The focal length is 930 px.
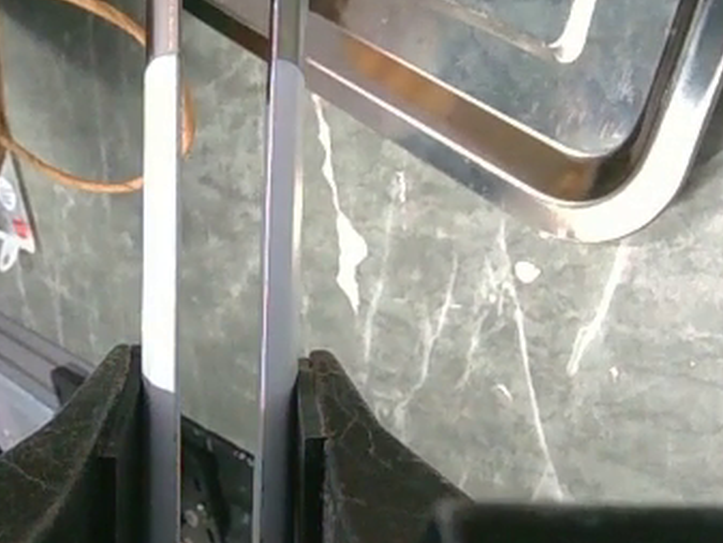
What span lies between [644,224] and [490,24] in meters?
0.069

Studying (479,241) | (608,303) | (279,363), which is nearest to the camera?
(279,363)

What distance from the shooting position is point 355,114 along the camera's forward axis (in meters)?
0.294

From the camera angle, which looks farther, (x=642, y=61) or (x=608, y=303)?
(x=608, y=303)

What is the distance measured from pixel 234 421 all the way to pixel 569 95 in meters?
0.278

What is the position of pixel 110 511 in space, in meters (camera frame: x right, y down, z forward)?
(-0.026, 0.025, 0.094)

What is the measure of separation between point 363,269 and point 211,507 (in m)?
0.221

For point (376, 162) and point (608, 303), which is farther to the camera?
point (376, 162)

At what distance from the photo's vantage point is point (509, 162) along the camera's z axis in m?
0.261

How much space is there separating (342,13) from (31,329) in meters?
0.460

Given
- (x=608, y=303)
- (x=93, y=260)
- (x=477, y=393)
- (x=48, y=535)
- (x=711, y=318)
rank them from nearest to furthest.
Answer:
(x=48, y=535) < (x=711, y=318) < (x=608, y=303) < (x=477, y=393) < (x=93, y=260)

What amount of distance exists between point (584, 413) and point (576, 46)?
11.0cm

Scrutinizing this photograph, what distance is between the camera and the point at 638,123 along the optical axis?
0.768 ft

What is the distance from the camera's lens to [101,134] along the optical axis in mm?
463

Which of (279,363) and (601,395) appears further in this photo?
(601,395)

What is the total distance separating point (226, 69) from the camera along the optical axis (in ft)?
1.183

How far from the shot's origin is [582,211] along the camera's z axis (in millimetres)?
244

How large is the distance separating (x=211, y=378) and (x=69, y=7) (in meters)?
0.196

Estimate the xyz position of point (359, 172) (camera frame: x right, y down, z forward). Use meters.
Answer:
(-0.002, -0.034, 0.323)

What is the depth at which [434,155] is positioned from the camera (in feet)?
0.899

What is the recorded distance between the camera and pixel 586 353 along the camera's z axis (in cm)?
27.6

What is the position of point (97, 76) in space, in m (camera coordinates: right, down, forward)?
(-0.130, -0.096, 0.443)

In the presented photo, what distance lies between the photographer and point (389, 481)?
90mm
